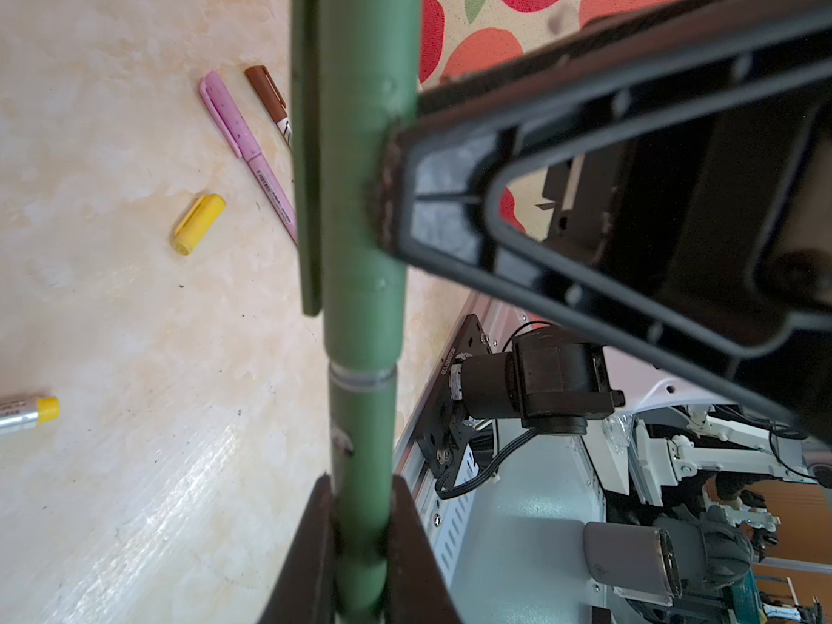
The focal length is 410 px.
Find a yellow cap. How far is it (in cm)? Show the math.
Location: (199, 224)
Edge pixels: (175, 250), (217, 194)
Apparent size = √((217 − 175)² + (250 − 194)²) = 70 px
Real size ≈ 4.1 cm
Depth = focal length × real size ÷ apparent size = 410 × 4.1 ÷ 70 = 24.0 cm
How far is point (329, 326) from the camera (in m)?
0.063
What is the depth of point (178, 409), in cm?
21.5
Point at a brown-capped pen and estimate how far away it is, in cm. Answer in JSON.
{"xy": [268, 97], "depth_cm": 31.4}
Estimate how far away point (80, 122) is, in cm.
21.0
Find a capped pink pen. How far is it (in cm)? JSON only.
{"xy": [247, 154], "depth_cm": 28.4}
